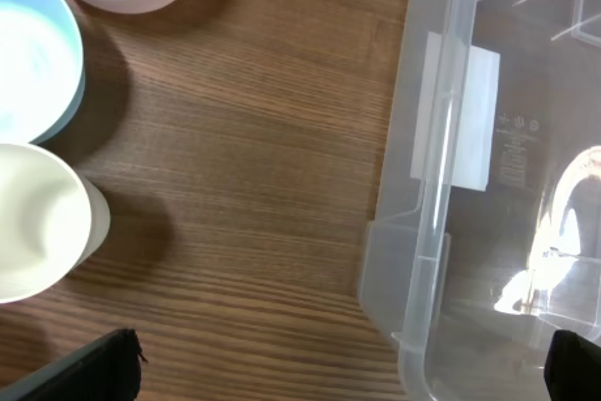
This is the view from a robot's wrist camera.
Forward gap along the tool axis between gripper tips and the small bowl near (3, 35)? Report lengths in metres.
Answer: 0.217 m from the fingertips.
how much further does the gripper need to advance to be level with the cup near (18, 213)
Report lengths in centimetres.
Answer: The cup near (18, 213) is 16.2 cm ahead.
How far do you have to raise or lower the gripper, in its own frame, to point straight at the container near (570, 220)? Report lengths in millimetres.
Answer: The gripper's vertical error to the container near (570, 220), expressed in its own frame, is 112 mm down.
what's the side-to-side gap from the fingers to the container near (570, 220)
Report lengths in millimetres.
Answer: Close to 204 mm to the right.
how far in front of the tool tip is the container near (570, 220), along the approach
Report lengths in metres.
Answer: About 0.267 m.
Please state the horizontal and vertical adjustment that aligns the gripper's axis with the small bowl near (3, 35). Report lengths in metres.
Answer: The sideways and vertical offset from the gripper's axis to the small bowl near (3, 35) is 0.220 m to the left and 0.049 m up.
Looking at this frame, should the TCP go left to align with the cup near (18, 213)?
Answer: yes
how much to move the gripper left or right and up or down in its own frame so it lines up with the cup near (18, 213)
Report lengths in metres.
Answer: The sideways and vertical offset from the gripper's axis to the cup near (18, 213) is 0.205 m to the left and 0.051 m down.
